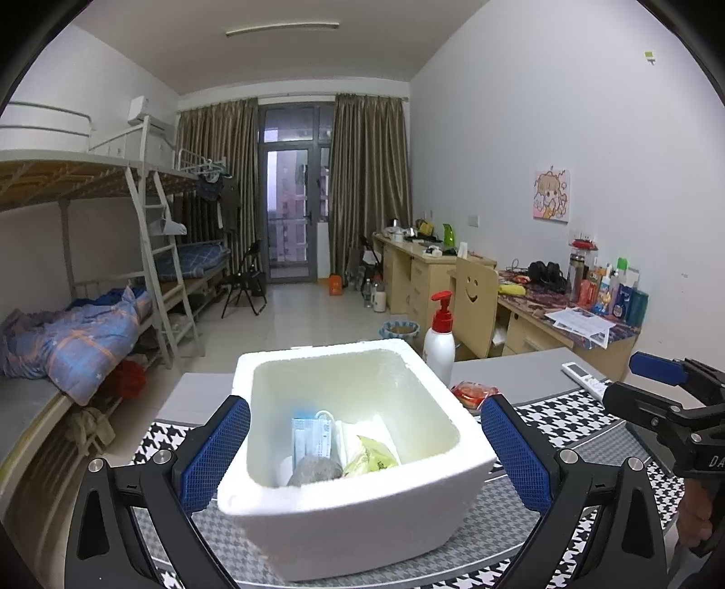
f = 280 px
At what distance from the camera does the point at 462,472 appear, in m? Answer in a sentence.
=> It's 0.136 m away.
Along the viewing direction, how far away is the point at 473,147, in m? Tell me briefly.
=> 1.920 m or so.
For the point at 217,109 and the point at 544,370, which is farther from the camera? Answer in a sentence.
=> The point at 217,109 is deeper.
Depth to the point at 201,479, please. Measure in m. Tell me briefly.
=> 0.064 m.
Camera distance of the point at 550,415, in m? Tell me briefly.
=> About 0.378 m.
Checking: how far is the point at 403,271 from my camera right now, in m? Tell me briefly.
=> 2.543 m.
